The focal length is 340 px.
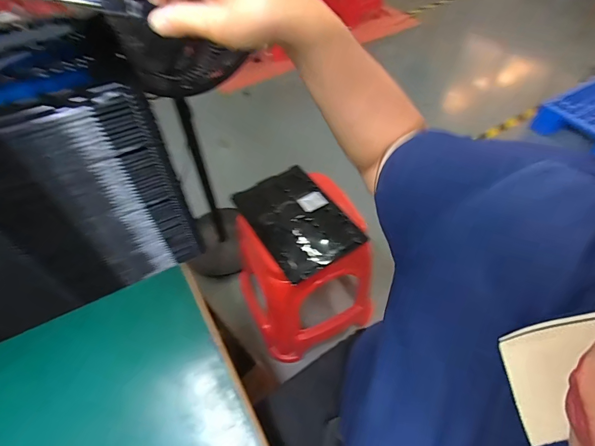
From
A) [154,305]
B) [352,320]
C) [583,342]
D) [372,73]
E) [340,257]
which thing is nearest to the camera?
[583,342]

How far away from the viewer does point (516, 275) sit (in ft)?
0.60

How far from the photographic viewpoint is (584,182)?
0.18 meters

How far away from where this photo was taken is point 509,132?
5.930 feet

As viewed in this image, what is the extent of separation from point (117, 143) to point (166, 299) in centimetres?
24.7

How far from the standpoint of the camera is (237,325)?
4.006 ft

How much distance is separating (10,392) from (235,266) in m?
0.95

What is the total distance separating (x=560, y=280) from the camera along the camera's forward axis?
16.8 centimetres

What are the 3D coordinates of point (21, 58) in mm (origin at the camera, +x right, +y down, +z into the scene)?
(-287, -171, 354)

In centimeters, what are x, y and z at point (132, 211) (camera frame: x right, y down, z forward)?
(-21.1, -1.5, 43.8)

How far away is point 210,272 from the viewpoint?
130.9 cm

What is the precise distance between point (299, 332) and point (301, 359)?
156 mm

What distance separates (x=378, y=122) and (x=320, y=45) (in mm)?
107

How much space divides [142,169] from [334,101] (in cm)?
23.6

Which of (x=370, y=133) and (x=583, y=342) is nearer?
(x=583, y=342)

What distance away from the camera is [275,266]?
0.82 metres

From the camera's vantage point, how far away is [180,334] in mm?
490

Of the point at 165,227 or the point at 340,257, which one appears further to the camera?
the point at 340,257

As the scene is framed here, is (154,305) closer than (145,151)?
No

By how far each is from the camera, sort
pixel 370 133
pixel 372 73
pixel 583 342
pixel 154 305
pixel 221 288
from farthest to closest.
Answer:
1. pixel 221 288
2. pixel 154 305
3. pixel 370 133
4. pixel 372 73
5. pixel 583 342

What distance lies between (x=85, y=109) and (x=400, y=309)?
33.4 cm

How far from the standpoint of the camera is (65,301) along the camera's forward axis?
470mm

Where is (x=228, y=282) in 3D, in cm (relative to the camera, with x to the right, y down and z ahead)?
(-26.6, 22.9, 132.2)
